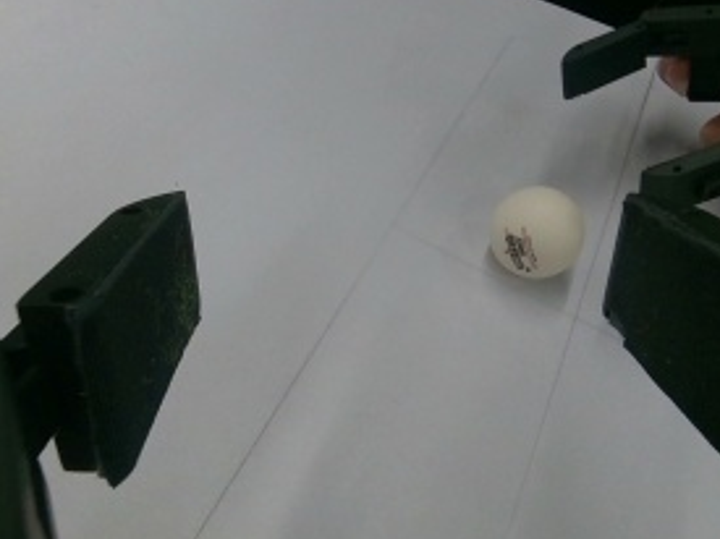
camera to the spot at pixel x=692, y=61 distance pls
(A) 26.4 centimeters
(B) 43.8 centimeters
(A)
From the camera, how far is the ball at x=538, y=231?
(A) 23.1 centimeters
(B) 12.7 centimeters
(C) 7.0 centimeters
(A)
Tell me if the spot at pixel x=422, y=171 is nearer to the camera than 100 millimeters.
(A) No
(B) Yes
(A)
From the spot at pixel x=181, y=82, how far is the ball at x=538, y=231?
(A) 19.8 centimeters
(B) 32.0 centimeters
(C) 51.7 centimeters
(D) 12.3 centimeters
(A)
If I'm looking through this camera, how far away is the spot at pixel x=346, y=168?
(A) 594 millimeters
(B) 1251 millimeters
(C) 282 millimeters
(C)
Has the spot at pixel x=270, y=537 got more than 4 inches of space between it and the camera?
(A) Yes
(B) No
(A)
